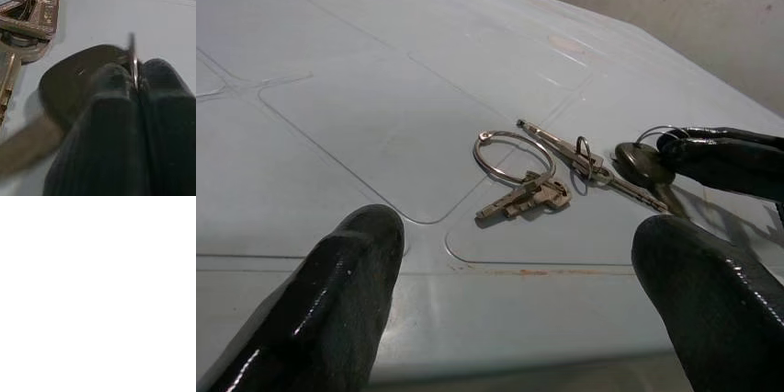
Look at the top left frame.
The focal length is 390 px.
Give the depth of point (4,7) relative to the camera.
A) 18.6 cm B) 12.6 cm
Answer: B)
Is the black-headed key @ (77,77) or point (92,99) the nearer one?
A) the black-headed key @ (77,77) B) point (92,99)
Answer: B)
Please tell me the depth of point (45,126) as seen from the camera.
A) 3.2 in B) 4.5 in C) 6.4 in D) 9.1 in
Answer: B)
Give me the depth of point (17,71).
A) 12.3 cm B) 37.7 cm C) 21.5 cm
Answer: A)
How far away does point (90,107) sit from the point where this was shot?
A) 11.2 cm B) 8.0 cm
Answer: B)
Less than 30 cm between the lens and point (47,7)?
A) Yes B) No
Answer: A)
